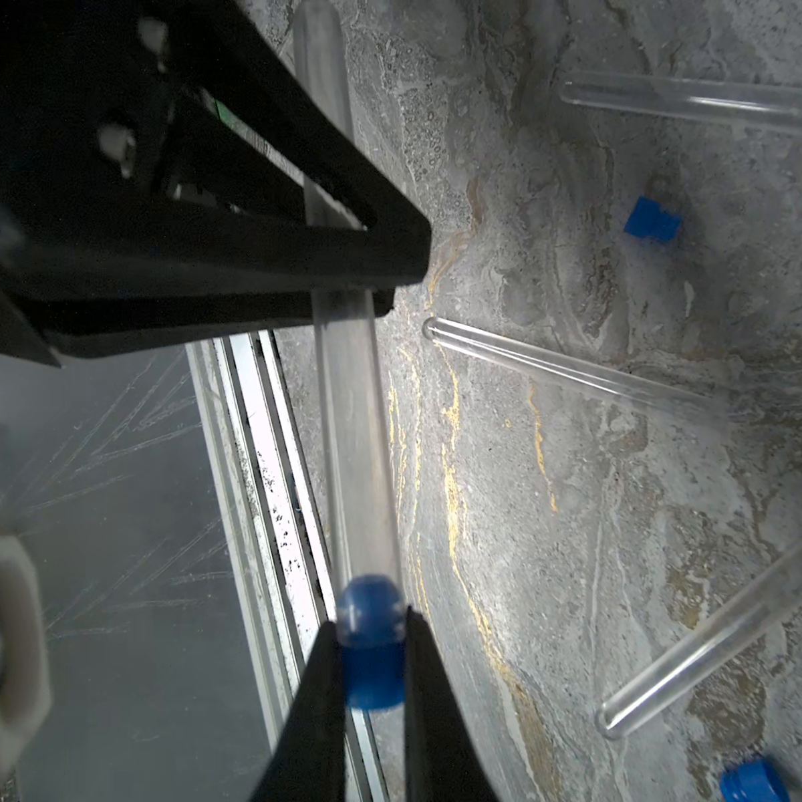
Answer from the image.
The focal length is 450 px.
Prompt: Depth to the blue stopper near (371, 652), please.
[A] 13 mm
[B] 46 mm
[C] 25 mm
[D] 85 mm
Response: [D] 85 mm

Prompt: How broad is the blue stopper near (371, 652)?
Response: 12 mm

